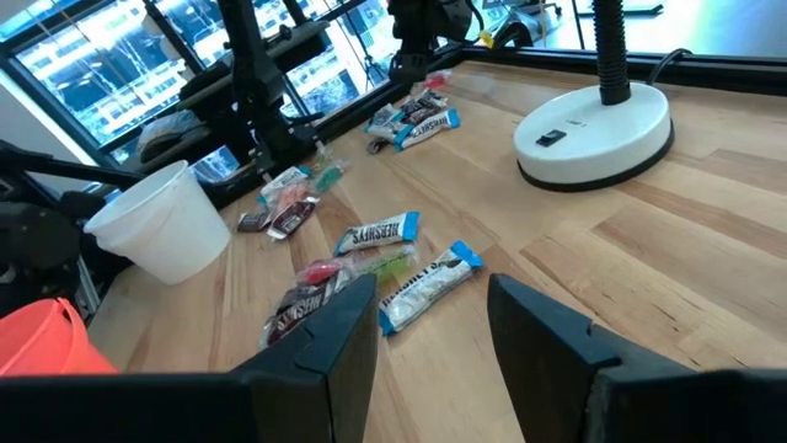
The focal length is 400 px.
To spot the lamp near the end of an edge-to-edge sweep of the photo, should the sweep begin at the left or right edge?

left

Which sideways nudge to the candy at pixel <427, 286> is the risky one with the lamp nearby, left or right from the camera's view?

right

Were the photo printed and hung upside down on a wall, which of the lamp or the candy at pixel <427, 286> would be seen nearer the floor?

the lamp

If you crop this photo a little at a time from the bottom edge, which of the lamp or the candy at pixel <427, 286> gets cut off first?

the candy

